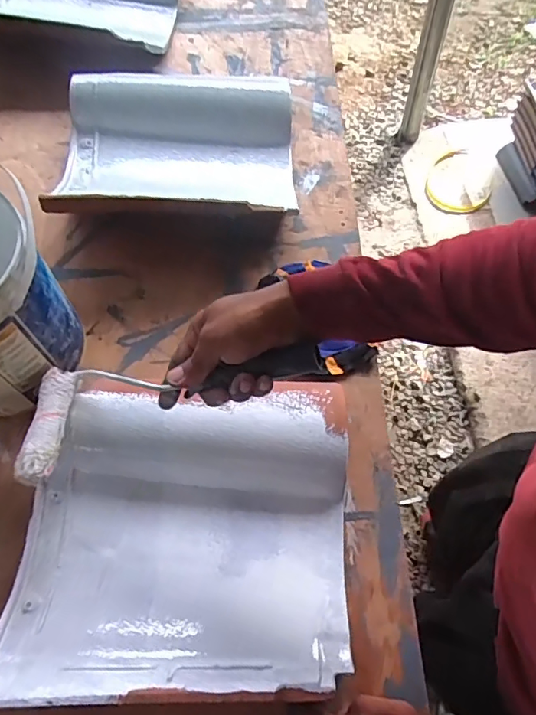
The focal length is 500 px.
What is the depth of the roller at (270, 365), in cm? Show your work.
Endpoints: (15, 467), (315, 345)
True size: about 29.2 cm
Size in pixels = sqrt((315 - 15)^2 + (467 - 345)^2) = 324 px
Distance from the camera = focal length * true size / size in pixels = 500 * 29.2 / 324 = 45.1 cm
